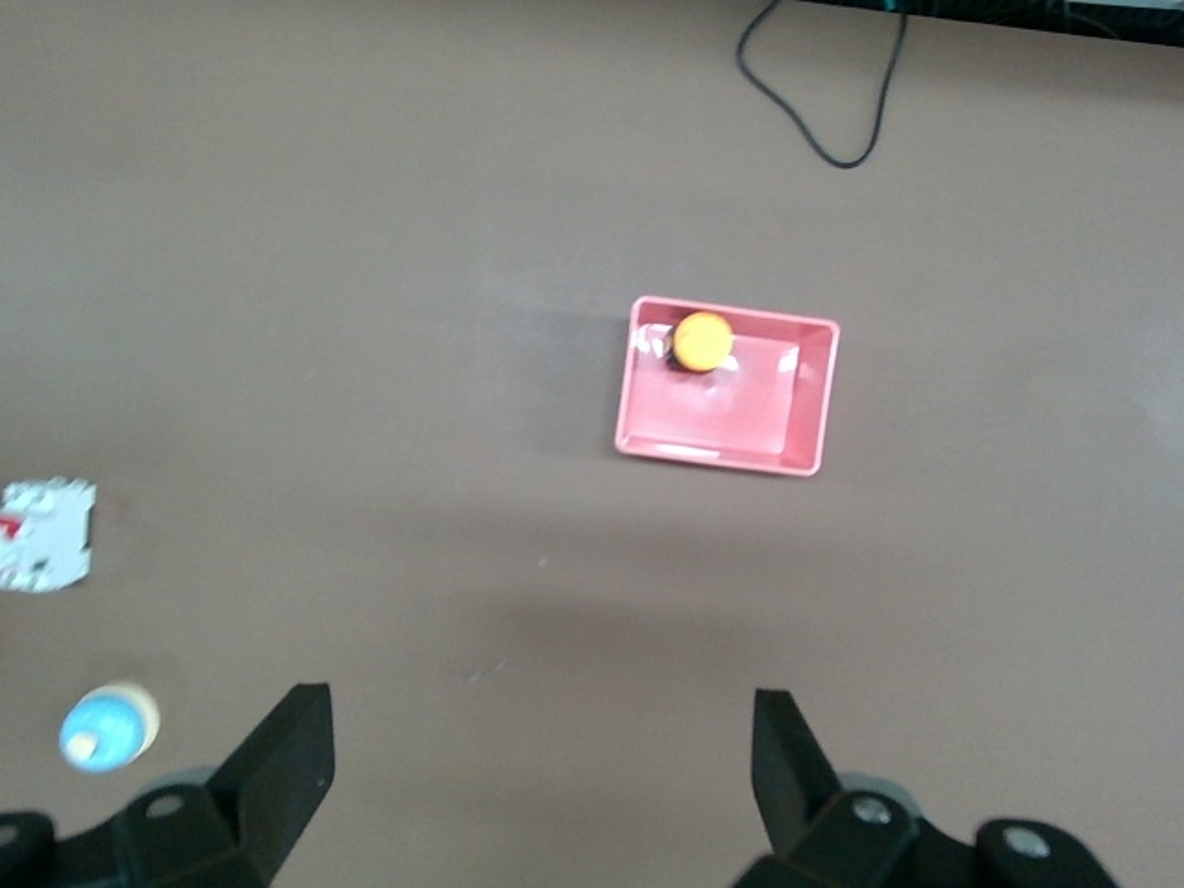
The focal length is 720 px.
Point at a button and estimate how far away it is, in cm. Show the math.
Position in the image: (702, 343)
Endpoints: (703, 311), (703, 372)
Span in pixels = 372 - 311 = 61 px
Real span ~ 4.2 cm
Depth = focal length * real span / span in pixels = 720 * 4.2 / 61 = 49.6 cm
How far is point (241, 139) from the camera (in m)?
0.558
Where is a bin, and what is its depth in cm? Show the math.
Position in the image: (768, 398)
Endpoints: (624, 374), (827, 400)
Span in pixels = sqrt((827 - 624)**2 + (400 - 374)**2) = 205 px
Real span ~ 15.2 cm
Depth = focal length * real span / span in pixels = 720 * 15.2 / 205 = 53.4 cm
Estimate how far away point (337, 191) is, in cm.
56.1
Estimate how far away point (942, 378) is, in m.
0.568
